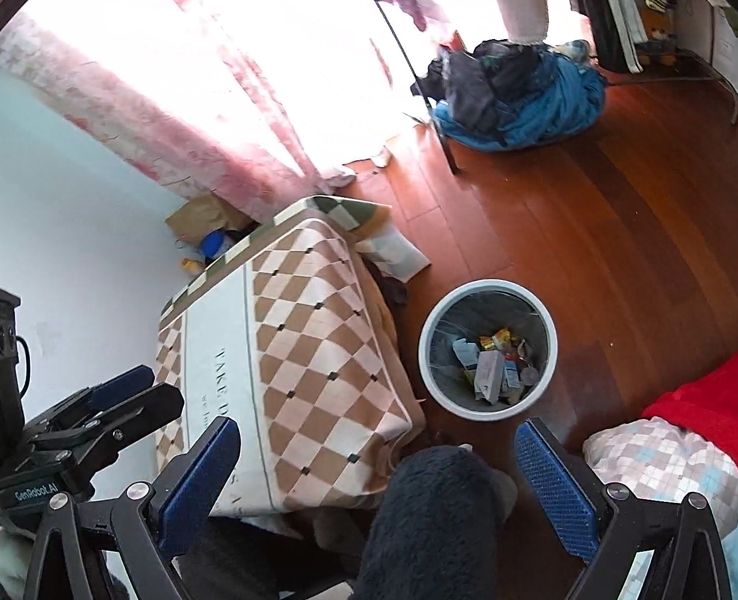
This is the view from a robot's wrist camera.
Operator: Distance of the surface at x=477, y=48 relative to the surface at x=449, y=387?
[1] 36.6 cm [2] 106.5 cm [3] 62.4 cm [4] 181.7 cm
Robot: 2
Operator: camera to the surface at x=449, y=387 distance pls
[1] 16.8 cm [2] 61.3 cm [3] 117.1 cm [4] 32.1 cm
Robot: 2
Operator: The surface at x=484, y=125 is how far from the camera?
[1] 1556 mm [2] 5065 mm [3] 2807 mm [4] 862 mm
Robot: 4
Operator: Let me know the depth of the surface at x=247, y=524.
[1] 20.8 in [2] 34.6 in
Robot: 1
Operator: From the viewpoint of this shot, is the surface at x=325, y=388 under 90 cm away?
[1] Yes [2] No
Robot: 1
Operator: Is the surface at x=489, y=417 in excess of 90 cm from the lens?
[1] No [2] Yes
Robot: 1
